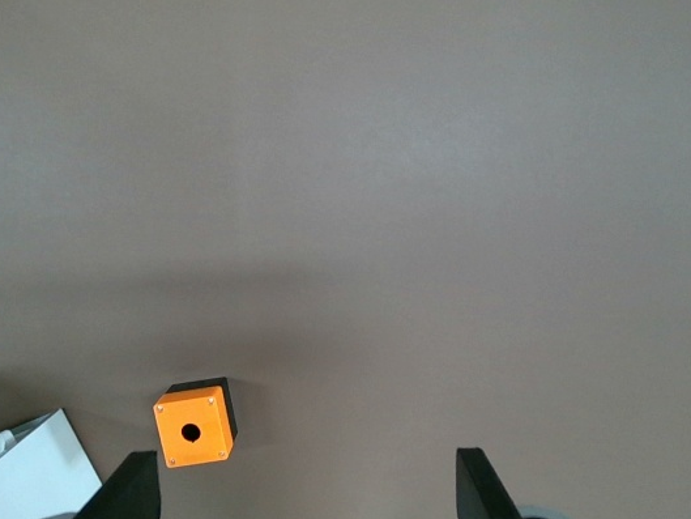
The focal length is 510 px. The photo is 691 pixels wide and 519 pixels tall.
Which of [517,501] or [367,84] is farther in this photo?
[517,501]

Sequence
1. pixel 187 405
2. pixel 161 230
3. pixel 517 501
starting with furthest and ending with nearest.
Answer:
pixel 517 501 → pixel 161 230 → pixel 187 405

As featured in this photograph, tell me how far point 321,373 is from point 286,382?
4.6cm

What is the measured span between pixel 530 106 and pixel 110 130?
19.10 inches

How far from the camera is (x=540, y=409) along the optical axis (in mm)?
632

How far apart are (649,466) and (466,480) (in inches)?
25.87

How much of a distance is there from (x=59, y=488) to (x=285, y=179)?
43.6 cm

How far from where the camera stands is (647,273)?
0.610m

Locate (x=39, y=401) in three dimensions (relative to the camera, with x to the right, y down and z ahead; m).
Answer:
(-0.386, 0.180, 0.625)

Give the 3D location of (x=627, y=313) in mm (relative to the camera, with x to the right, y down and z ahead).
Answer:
(346, 66, 616)

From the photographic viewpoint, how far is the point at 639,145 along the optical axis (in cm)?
59.1

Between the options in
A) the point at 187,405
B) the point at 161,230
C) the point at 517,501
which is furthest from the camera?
the point at 517,501

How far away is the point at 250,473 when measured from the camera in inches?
25.24

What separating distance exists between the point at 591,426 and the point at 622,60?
0.442 m

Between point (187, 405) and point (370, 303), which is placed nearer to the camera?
point (187, 405)

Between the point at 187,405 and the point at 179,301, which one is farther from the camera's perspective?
the point at 179,301

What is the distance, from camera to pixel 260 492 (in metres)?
0.644

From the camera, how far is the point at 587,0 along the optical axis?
1.867ft

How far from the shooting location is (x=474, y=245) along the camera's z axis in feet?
1.983

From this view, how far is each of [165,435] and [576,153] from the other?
57.5 cm

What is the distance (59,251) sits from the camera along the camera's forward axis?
23.66 inches

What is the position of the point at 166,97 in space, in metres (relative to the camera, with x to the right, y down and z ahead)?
(-0.205, -0.185, 0.579)

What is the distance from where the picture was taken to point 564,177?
595 mm
